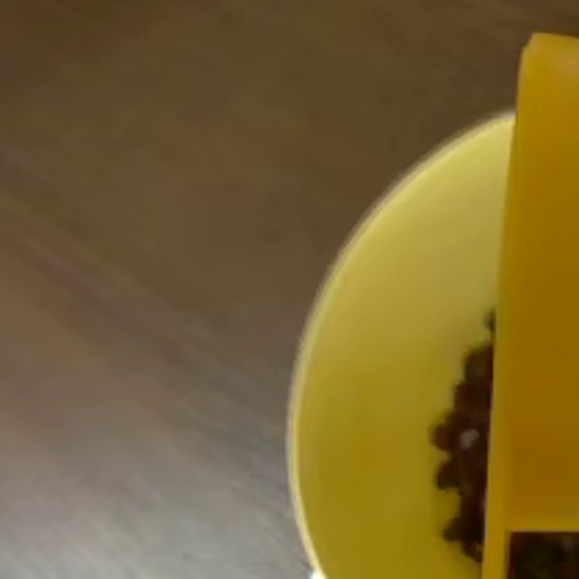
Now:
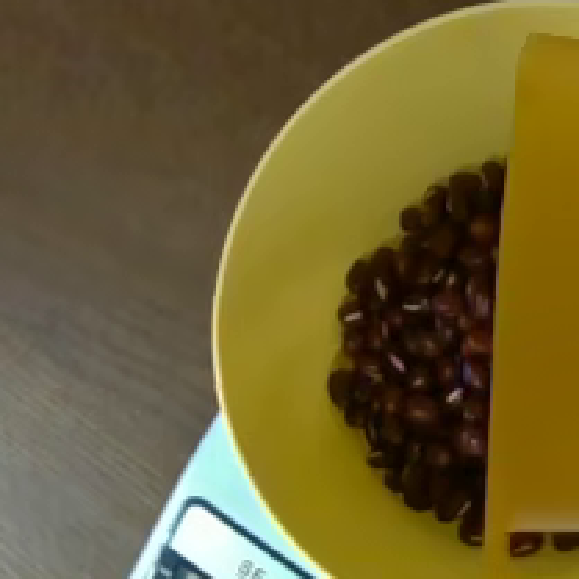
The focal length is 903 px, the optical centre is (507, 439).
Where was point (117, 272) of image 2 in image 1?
[290, 386]
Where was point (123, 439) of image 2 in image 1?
[287, 532]
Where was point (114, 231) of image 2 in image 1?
[290, 351]
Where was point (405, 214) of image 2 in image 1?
[488, 315]
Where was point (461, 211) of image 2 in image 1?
hidden
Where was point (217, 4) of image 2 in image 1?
[375, 151]
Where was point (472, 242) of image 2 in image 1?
hidden
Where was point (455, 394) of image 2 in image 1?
hidden
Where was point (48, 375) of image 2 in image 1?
[234, 477]
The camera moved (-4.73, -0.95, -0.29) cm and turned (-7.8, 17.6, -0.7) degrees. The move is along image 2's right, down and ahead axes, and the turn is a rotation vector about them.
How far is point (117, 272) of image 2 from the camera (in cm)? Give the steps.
Match in image 1: (290, 386)
Lens distortion: small
Corrected for the turn = (290, 386) rotated by (7.8, -17.6, 0.7) degrees = (-45, 239)
Shift in x = -45 - 117 = -162 px
Pixels from centre = -45 - 507 = -552 px
Depth = (focal length · move right - pixels from centre · move ahead) / shift = (903 · (-4.73) - (-552) · (-0.29)) / (-162) = (-4271.19 - 160.08) / (-162) = -4431.27 / (-162) = 27.4 cm
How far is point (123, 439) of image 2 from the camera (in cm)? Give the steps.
Match in image 1: (287, 532)
Lens distortion: small
Corrected for the turn = (287, 532) rotated by (7.8, -17.6, 0.7) degrees = (-41, 407)
Shift in x = -41 - 123 = -164 px
Pixels from centre = -41 - 507 = -548 px
Depth = (focal length · move right - pixels from centre · move ahead) / shift = (903 · (-4.73) - (-548) · (-0.29)) / (-164) = (-4271.19 - 158.92) / (-164) = -4430.11 / (-164) = 27.0 cm
